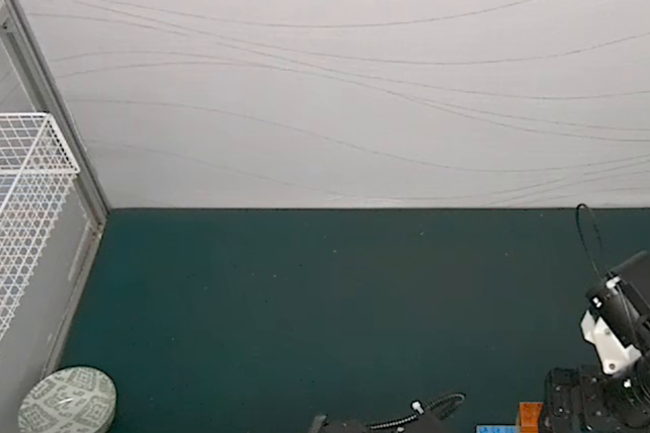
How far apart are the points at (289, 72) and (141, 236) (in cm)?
37.5
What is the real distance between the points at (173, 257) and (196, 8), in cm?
39.4
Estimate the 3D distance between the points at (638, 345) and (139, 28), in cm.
79.8
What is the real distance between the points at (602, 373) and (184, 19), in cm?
72.7
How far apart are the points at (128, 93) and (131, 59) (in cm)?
6.8
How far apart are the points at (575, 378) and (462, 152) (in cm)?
59.2
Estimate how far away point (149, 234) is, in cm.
120.3
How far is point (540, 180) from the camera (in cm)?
122.5
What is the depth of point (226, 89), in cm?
108.7
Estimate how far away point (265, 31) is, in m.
1.007
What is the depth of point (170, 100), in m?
1.095
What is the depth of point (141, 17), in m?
0.997
